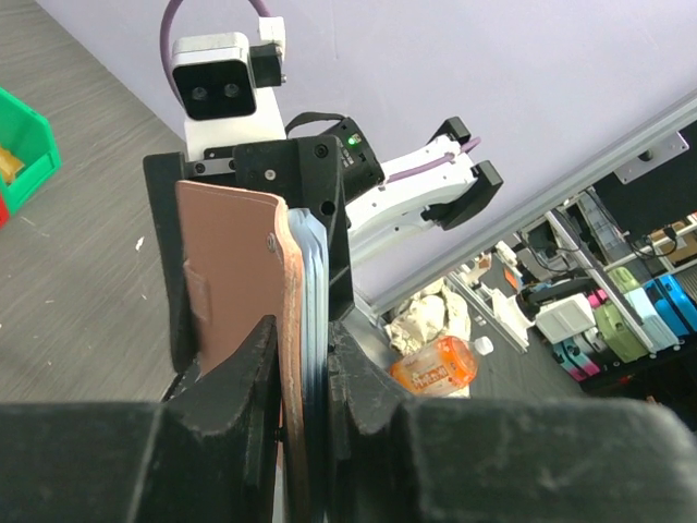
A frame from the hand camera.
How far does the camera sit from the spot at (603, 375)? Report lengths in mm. 4782 mm
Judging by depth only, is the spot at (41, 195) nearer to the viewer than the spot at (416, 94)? yes
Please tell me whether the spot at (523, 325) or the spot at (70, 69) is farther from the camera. the spot at (523, 325)
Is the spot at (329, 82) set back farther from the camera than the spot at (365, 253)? yes
